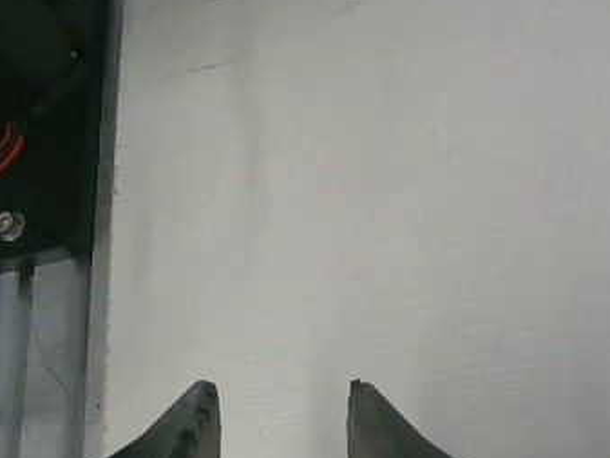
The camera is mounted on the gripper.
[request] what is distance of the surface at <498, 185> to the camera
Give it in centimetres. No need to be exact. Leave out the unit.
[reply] 26
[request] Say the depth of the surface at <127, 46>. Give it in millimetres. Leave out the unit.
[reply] 354
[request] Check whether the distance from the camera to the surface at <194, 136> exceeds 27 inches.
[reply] No
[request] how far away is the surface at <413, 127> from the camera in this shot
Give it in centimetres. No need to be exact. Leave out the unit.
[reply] 28
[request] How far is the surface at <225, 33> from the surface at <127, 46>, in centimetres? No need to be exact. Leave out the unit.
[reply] 5
